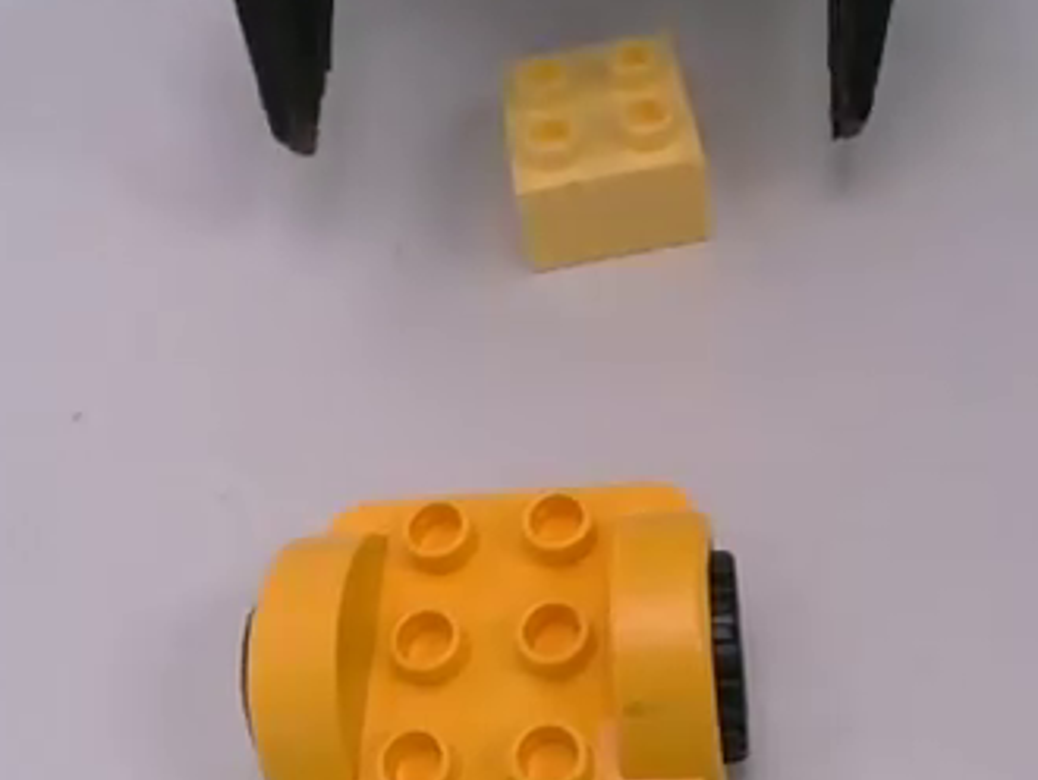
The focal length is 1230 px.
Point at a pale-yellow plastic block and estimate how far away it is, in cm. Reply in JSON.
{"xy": [599, 117], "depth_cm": 20.7}
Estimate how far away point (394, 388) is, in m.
0.207
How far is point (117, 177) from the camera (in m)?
0.251
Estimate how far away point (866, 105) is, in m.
0.202
